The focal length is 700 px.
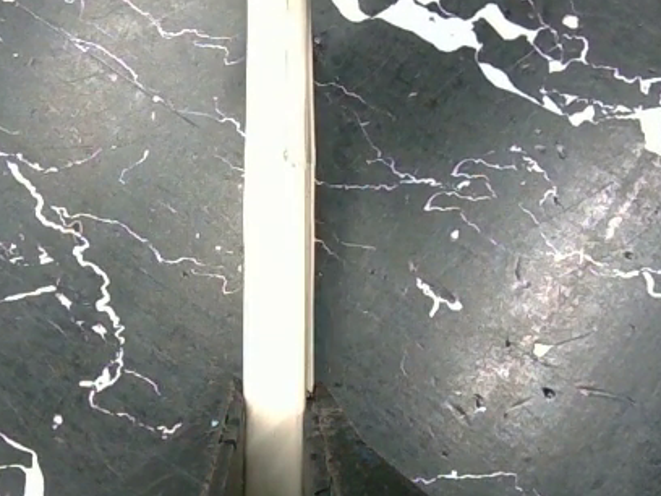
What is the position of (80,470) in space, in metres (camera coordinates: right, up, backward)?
(-0.080, -0.071, -0.213)

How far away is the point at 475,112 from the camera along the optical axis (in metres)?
0.22

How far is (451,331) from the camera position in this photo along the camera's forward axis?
0.21 meters

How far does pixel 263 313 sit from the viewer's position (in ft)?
0.42

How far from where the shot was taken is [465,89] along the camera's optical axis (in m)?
0.22

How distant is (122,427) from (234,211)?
76mm

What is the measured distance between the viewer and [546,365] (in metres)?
0.21

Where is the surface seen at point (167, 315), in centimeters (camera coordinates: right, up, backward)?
(-5.1, -2.1, -21.6)

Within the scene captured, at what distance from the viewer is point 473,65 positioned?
8.66 inches

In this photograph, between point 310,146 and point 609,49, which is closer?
point 310,146

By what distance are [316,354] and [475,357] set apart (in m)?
0.05

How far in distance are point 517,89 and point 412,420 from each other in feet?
0.34

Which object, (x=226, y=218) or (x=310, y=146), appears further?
(x=226, y=218)

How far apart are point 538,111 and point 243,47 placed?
3.61 inches

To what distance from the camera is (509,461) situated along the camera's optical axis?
0.21m

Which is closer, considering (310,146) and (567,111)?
(310,146)

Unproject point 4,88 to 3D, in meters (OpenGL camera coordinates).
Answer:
(-0.105, 0.051, -0.222)

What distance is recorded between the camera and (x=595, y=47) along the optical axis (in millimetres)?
219

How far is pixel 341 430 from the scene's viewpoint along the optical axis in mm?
107

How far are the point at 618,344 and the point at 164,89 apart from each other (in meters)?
0.16

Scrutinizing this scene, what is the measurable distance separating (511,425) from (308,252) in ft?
0.37
